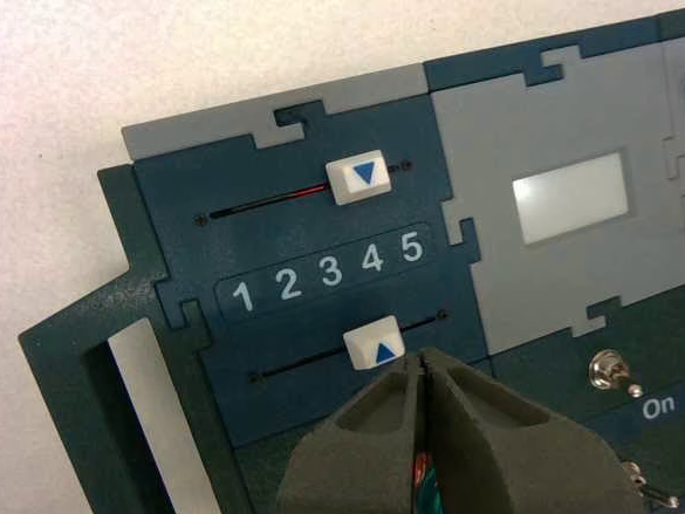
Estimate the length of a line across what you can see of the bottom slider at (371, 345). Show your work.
Actual span: about 1.9 cm
Opposite edges: (349, 354), (400, 334)
Span in pixels = sqrt((400 - 349)^2 + (354 - 334)^2) = 55 px
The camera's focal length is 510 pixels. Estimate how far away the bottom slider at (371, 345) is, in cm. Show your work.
Depth = focal length * actual span / span in pixels = 510 * 1.9 / 55 = 17.6 cm
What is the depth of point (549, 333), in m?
0.201
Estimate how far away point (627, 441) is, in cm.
21.9
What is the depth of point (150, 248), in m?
0.157
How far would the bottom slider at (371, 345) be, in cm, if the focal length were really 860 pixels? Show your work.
Depth = focal length * actual span / span in pixels = 860 * 1.9 / 55 = 29.7 cm
